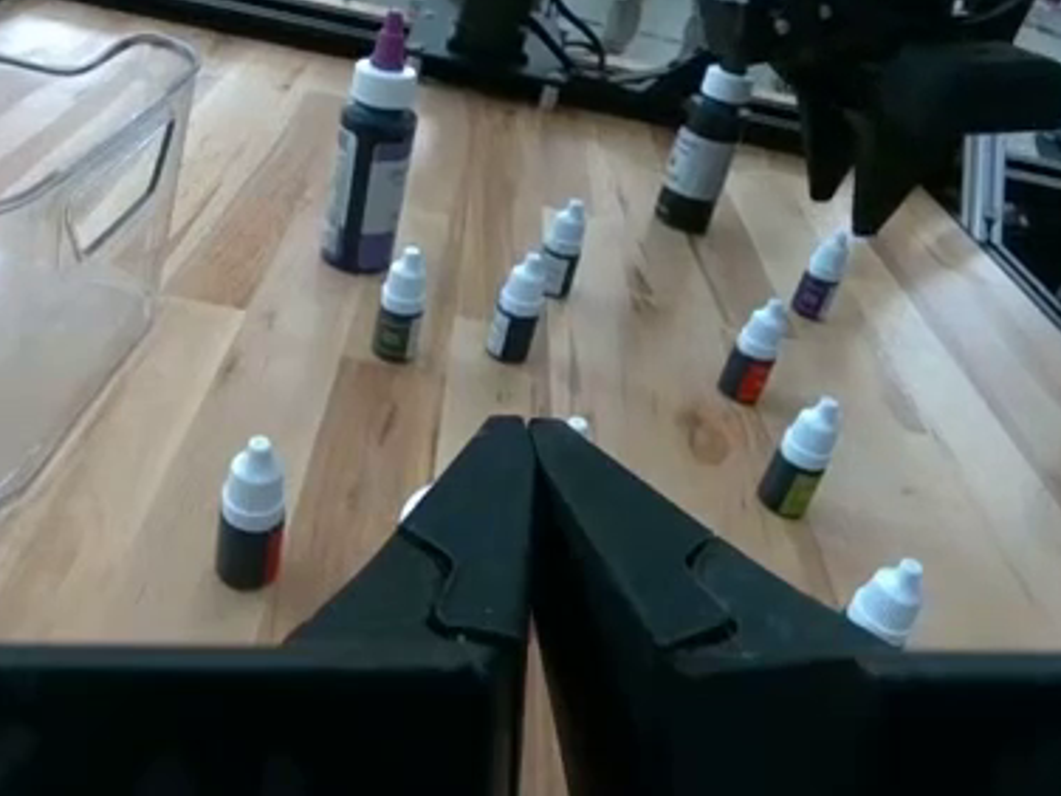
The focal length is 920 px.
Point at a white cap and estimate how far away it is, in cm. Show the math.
Position in the image: (258, 469)
Endpoints: (252, 438), (252, 529)
Size in pixels = 529 - 438 = 91 px
True size ≈ 2.5 cm
Distance = focal length * true size / size in pixels = 920 * 2.5 / 91 = 25.3 cm
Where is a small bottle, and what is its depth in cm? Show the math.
Position in the image: (797, 467)
Endpoints: (776, 513), (828, 397)
Size in pixels = sqrt((828 - 776)^2 + (513 - 397)^2) = 127 px
True size ≈ 4.8 cm
Distance = focal length * true size / size in pixels = 920 * 4.8 / 127 = 34.8 cm
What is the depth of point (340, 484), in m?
0.309
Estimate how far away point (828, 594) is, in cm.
30.9
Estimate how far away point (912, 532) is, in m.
0.347
